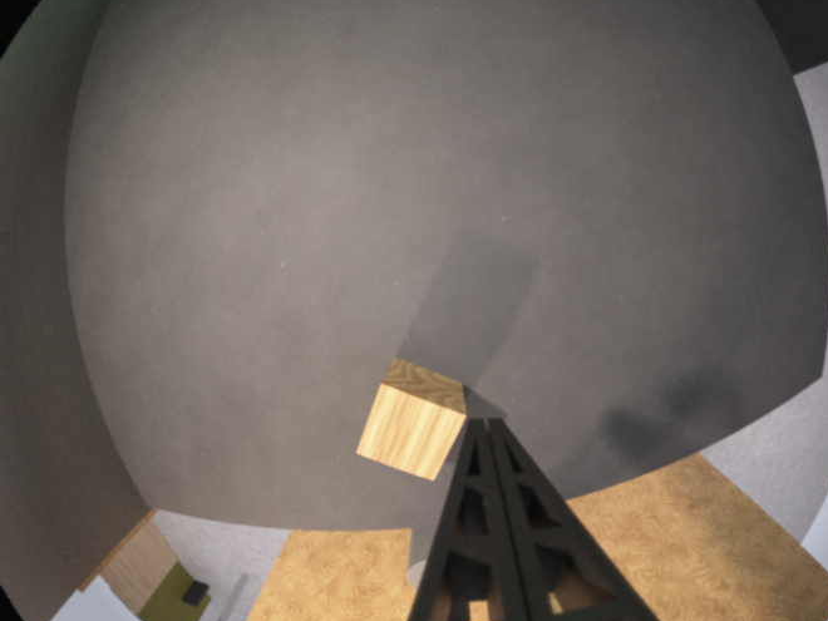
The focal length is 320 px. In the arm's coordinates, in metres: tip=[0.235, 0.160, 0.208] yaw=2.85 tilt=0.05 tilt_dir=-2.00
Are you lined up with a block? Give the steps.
Block: at (413, 419)
Spot straight below the gripper: (459, 328)
Gap right in the picture ~ -0.033 m
Gap up in the picture ~ -0.049 m
Picture right, in the arm's axes = (cos(yaw), sin(yaw)) = (cos(2.85), sin(2.85)) = (-0.958, 0.287)
Picture up, in the arm's axes = (-sin(yaw), cos(yaw)) = (-0.287, -0.958)
Move = gap right * picture right + gap up * picture up = -0.033 * (-0.958, 0.287) + (-0.049) * (-0.287, -0.958) = (0.046, 0.037) m
New position = tip + move = (0.235, 0.160) + (0.046, 0.037) = (0.281, 0.197) m
Length of the move = sqrt(0.046**2 + 0.037**2) = 0.059 m
Lined up (within 0.02 m)? 0.059 >= 0.02, so no
